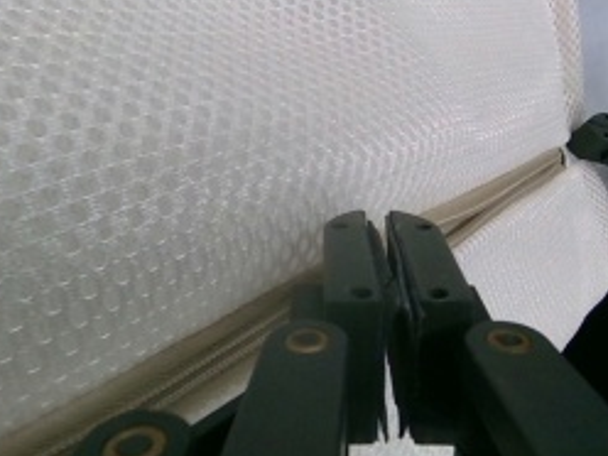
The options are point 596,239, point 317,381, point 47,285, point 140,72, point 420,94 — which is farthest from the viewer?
point 596,239

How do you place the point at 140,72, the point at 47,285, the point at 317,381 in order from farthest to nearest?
the point at 140,72 → the point at 47,285 → the point at 317,381

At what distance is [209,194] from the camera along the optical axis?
0.126 m

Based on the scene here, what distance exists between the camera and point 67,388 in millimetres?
84

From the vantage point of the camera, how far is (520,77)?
0.810 feet

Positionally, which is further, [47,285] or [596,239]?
[596,239]

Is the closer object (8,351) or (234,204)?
(8,351)

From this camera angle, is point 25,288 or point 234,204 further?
point 234,204

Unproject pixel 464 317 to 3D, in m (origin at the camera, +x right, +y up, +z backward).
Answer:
(0.024, -0.013, -0.077)

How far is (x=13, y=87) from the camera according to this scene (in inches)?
4.05

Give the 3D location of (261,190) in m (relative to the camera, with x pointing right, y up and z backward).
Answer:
(-0.010, 0.009, -0.132)

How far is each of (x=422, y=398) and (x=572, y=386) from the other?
2.4cm

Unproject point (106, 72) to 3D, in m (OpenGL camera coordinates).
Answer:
(-0.042, 0.033, -0.115)

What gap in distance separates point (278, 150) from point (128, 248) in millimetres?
47

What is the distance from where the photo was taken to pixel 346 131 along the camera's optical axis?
0.512ft

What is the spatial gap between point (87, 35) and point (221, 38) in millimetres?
34

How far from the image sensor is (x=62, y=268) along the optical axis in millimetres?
86

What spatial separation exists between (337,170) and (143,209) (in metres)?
0.055

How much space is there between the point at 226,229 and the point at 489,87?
0.494ft

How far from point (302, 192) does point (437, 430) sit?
0.069m

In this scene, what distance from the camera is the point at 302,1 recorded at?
0.509ft

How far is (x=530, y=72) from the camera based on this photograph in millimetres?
254

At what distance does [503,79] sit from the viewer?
0.235m
